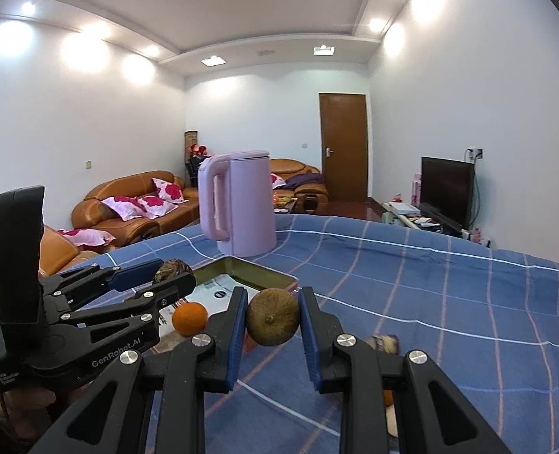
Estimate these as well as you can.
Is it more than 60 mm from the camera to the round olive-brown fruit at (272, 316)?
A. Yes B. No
A

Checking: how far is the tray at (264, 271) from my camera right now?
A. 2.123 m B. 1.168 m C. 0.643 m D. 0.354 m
D

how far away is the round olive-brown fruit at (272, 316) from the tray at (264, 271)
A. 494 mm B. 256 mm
B

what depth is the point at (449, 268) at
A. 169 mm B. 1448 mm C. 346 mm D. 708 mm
C

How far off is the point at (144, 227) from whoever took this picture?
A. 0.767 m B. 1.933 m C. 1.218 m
B

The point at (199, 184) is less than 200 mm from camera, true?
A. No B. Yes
A

